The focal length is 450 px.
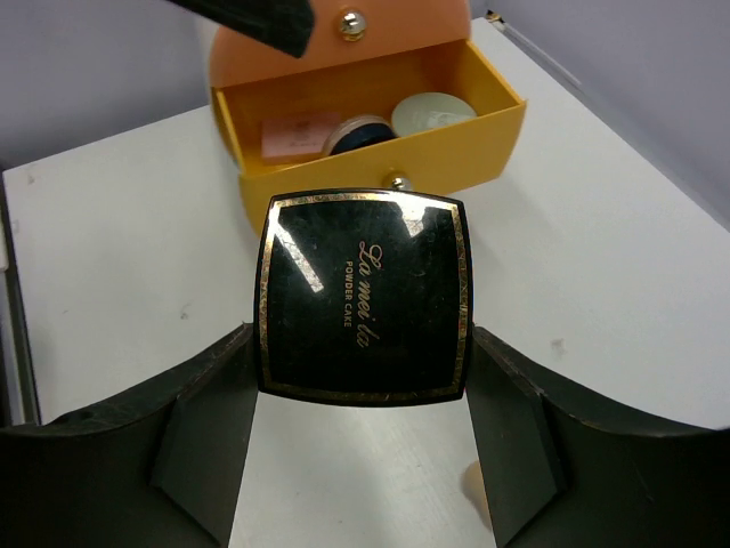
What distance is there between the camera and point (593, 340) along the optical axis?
0.421m

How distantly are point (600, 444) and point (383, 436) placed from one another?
0.337 meters

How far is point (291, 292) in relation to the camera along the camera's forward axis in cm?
13.3

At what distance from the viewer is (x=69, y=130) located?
22.61 inches

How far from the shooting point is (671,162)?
565 millimetres

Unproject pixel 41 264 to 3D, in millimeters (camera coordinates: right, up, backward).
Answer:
(-332, 8, -462)

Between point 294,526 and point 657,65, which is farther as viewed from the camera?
point 657,65

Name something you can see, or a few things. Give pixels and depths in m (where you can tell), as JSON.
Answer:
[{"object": "yellow drawer", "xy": [308, 184]}, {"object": "black square compact", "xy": [363, 274], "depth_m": 0.133}]

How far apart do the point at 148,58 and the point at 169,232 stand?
0.800 feet

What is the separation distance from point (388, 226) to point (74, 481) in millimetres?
100

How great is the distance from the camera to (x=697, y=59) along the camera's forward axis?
491 millimetres

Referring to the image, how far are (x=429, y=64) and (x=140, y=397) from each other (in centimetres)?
40.1

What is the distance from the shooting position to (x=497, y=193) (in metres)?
0.514

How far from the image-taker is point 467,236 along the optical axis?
0.451 ft

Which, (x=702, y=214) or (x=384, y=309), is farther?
(x=702, y=214)

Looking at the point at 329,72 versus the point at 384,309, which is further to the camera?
the point at 329,72

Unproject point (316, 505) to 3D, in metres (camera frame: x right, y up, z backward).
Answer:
(-0.035, -0.182, -0.349)

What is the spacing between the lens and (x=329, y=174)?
31.4cm
